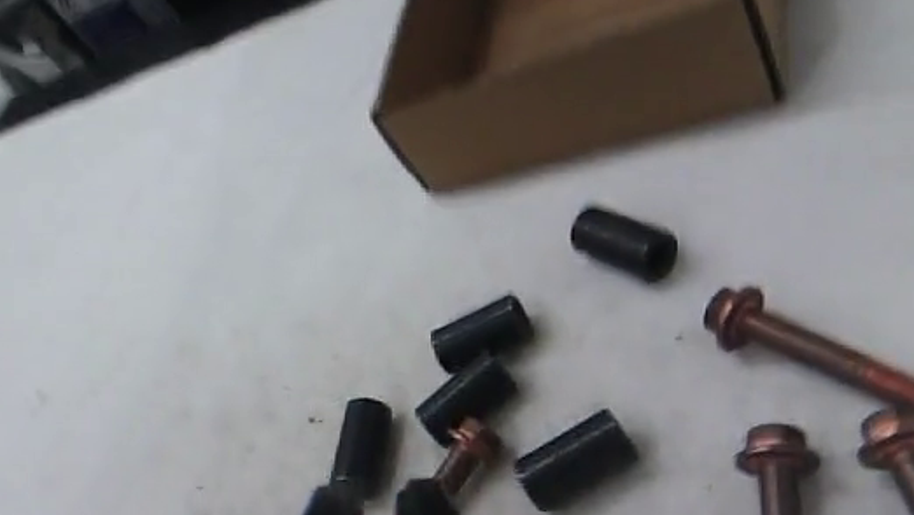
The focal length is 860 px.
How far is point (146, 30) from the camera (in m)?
0.749
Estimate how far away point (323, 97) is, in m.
0.482
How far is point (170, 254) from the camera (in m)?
0.471
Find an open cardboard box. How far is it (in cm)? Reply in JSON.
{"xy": [592, 81], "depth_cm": 30.6}
